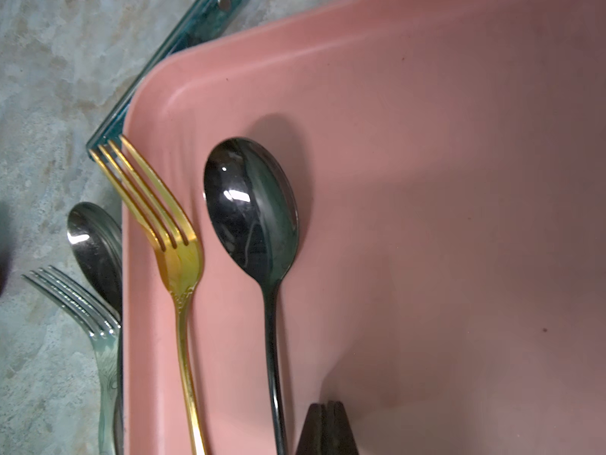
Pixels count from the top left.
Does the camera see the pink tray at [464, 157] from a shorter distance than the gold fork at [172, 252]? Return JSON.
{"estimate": true}
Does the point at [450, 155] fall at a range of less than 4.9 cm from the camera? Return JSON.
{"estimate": false}
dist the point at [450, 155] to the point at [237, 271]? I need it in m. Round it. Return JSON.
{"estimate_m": 0.09}
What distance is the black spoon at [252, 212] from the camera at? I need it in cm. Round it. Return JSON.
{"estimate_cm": 9}
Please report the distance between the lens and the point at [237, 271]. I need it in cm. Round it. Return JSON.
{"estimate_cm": 11}
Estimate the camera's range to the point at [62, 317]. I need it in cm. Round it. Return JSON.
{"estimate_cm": 15}
